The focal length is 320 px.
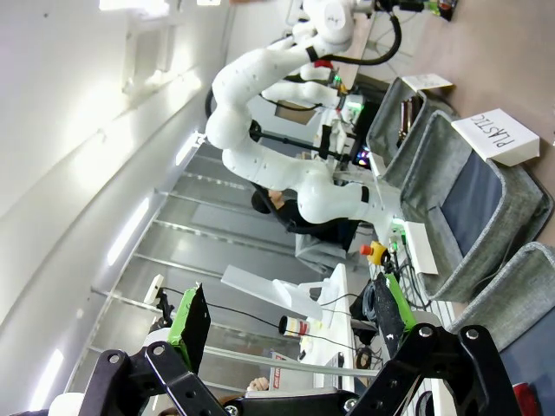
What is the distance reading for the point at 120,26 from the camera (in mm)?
2315

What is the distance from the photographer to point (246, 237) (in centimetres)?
380.4

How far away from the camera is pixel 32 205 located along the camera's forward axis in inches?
71.87

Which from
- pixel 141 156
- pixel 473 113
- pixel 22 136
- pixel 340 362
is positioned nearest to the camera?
pixel 473 113

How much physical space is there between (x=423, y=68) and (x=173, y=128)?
3.876 m

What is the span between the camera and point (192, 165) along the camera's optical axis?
458.3cm

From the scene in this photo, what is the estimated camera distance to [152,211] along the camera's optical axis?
12.148ft

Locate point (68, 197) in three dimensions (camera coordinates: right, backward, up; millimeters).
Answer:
(-1679, -2243, 167)

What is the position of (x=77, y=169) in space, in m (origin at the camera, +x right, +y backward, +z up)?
(-1.629, -2.290, 0.402)

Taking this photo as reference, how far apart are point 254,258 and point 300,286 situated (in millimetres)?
2438

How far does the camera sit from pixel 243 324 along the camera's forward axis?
9.928 ft

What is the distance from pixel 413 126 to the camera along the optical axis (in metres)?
0.548

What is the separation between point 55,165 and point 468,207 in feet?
8.391

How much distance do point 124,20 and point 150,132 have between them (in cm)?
136.5

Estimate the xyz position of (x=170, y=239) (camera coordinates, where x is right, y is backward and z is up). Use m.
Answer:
(-1.179, -3.545, -0.259)

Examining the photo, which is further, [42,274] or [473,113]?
[42,274]

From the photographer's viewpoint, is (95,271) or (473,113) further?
(95,271)

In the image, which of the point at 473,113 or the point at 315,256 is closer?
the point at 473,113

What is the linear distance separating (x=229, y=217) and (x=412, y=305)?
11.083ft

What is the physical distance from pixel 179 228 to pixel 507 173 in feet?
12.013

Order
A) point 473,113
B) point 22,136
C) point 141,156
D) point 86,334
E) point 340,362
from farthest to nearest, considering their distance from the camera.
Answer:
point 141,156 → point 86,334 → point 22,136 → point 340,362 → point 473,113

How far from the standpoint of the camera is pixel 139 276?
3101 mm

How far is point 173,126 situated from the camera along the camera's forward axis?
408.2 cm
